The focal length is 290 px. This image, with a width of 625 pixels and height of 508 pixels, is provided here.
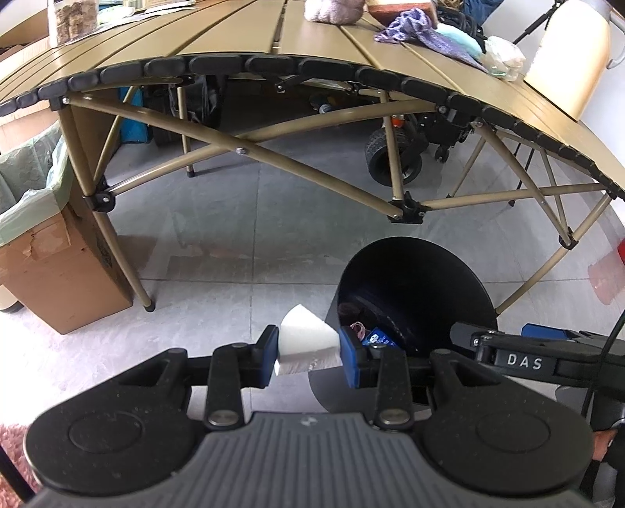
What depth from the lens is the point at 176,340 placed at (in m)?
0.52

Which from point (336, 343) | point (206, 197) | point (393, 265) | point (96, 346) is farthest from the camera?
point (206, 197)

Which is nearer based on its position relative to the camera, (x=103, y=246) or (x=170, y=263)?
(x=103, y=246)

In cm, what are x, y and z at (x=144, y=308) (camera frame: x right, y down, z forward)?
(-35.2, 9.9, 54.0)

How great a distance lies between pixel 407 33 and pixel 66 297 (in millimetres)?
655

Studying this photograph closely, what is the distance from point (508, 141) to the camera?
54.05 inches

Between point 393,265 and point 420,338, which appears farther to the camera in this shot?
point 420,338

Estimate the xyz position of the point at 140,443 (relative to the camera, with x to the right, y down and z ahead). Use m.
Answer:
(-0.036, 0.038, 0.045)

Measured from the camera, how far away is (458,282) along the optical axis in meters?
0.38

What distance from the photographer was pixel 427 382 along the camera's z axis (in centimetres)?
8.9

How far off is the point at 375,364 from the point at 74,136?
0.35m

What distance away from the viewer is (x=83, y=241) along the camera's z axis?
0.35 metres

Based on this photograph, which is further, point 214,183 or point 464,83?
point 214,183

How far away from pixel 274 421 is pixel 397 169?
0.37m

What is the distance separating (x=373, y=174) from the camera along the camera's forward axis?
839mm

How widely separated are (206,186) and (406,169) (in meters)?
0.60

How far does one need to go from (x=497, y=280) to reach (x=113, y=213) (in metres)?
1.12

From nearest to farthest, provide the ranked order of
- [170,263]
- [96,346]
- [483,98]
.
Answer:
[483,98], [96,346], [170,263]

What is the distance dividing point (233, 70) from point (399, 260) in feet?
1.12

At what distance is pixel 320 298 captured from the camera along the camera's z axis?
62.2 cm

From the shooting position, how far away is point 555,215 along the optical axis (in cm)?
34.7

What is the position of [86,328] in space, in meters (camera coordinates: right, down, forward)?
(-0.486, 0.145, 0.484)

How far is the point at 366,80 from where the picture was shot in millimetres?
141
